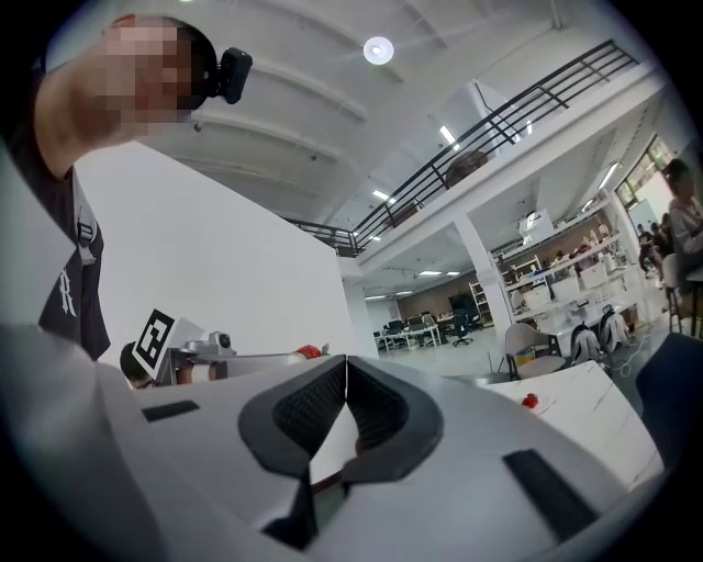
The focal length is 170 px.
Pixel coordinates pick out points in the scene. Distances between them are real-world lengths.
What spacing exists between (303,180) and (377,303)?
514.7cm

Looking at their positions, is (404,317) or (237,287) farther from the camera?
(404,317)

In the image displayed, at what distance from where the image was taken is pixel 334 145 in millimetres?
3888

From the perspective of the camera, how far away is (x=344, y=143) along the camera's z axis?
386.0cm

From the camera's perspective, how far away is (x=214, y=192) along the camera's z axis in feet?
3.358

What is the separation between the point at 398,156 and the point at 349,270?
12.655ft

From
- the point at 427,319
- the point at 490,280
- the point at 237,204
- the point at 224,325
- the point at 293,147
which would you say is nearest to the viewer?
the point at 224,325

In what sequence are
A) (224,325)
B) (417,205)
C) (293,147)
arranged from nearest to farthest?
(224,325)
(417,205)
(293,147)

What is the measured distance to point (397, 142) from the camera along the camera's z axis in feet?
10.156

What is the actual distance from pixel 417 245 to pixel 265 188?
4986 millimetres

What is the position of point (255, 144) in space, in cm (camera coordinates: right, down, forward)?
(-255.4, -358.2, 336.7)

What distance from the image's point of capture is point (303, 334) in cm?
110.2

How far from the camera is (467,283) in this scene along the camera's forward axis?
590.8 centimetres

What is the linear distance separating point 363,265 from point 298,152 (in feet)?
12.074

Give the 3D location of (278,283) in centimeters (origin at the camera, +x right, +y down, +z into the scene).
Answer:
(-51.9, 4.4, 113.6)

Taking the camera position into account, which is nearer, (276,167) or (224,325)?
(224,325)

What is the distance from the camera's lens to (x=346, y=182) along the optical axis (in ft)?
14.823

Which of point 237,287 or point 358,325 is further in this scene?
point 358,325

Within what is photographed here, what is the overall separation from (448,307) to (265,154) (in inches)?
319.56

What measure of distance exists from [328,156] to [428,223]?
11.926ft

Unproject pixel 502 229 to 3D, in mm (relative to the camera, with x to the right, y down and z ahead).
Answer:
(3771, -1187, 3184)

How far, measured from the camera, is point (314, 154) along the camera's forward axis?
404.9 cm

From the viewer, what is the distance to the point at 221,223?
0.994 metres
